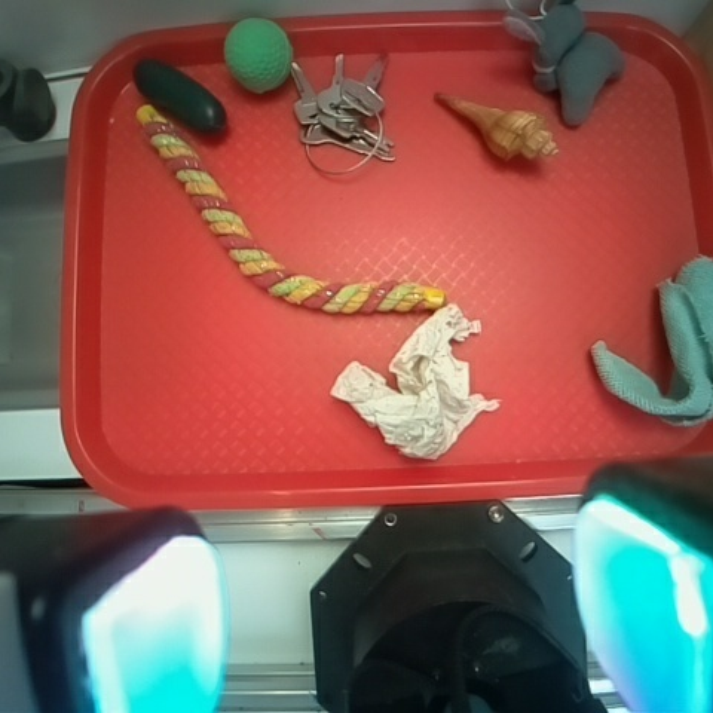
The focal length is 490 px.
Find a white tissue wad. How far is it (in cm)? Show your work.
Location: (421, 388)
Edges: (399, 351), (466, 428)
Span in the image = √((466 - 399)² + (428 - 351)²) = 102 px
True span ≈ 6.5 cm
Distance from the camera = focal length × true span / span in the image = 490 × 6.5 / 102 = 31.2 cm
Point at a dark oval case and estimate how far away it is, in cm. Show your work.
Location: (178, 92)
Edges: (170, 114), (190, 79)
Span in the image = √((190 - 170)² + (114 - 79)²) = 40 px
True span ≈ 2.7 cm
Distance from the camera = focal length × true span / span in the image = 490 × 2.7 / 40 = 33.1 cm
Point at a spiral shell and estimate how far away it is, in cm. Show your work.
Location: (502, 128)
Edges: (492, 151), (500, 109)
Span in the image = √((500 - 492)² + (151 - 109)²) = 43 px
True span ≈ 2.7 cm
Distance from the camera = focal length × true span / span in the image = 490 × 2.7 / 43 = 30.8 cm
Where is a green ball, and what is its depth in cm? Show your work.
Location: (259, 52)
Edges: (225, 55), (291, 55)
Span in the image = 291 - 225 = 66 px
True span ≈ 4.3 cm
Distance from the camera = focal length × true span / span in the image = 490 × 4.3 / 66 = 31.9 cm
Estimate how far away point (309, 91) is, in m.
0.33
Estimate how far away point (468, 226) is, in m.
0.33
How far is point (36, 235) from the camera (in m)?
0.33
